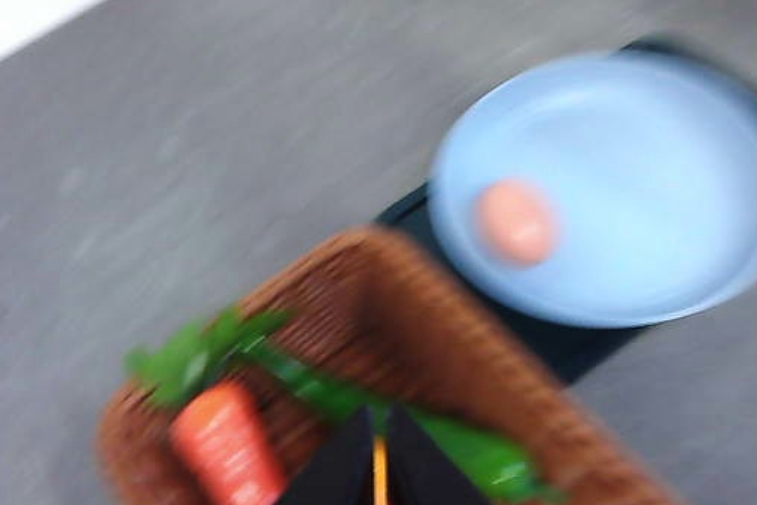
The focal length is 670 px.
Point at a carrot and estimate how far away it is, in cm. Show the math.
Position in the image: (218, 437)
Endpoints: (198, 477), (264, 432)
Span in pixels = sqrt((264 - 198)^2 + (477 - 432)^2) = 80 px
True span ≈ 3.8 cm
Depth = focal length * true span / span in pixels = 670 * 3.8 / 80 = 31.8 cm
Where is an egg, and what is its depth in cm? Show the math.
Position in the image: (513, 213)
Endpoints: (496, 182), (536, 263)
Span in pixels = sqrt((536 - 496)^2 + (263 - 182)^2) = 90 px
True span ≈ 5.6 cm
Depth = focal length * true span / span in pixels = 670 * 5.6 / 90 = 41.7 cm
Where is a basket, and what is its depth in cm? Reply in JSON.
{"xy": [385, 319], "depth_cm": 40.6}
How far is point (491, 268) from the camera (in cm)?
41.6
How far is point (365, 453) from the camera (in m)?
0.105
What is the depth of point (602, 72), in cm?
47.4
